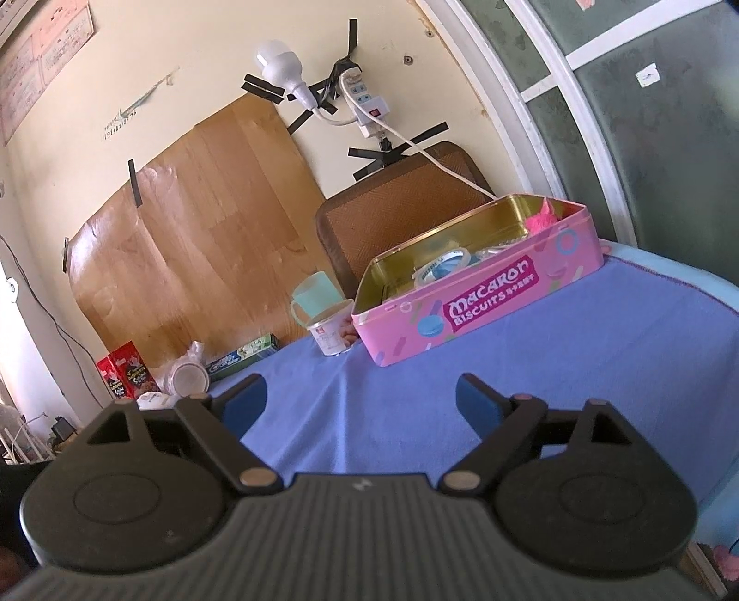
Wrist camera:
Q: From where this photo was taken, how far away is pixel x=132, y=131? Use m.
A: 0.66
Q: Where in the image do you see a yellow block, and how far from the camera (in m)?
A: Yellow block not found
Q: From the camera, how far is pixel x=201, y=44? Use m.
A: 0.61
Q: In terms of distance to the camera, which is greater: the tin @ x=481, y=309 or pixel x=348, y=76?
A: pixel x=348, y=76
